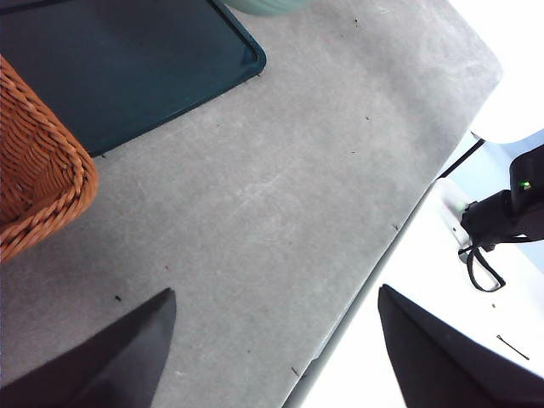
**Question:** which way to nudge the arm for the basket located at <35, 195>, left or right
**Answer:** Pretty sure it's left.

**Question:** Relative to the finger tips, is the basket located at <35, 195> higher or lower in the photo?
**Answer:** The basket located at <35, 195> is higher in the photo.

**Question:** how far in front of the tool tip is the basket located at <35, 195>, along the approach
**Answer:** Approx. 15.7 centimeters.

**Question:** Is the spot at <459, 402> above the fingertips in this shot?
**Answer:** No.

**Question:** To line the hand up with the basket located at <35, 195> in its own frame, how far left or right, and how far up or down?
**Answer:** It's 17.5 centimeters to the left and 2.0 centimeters down.

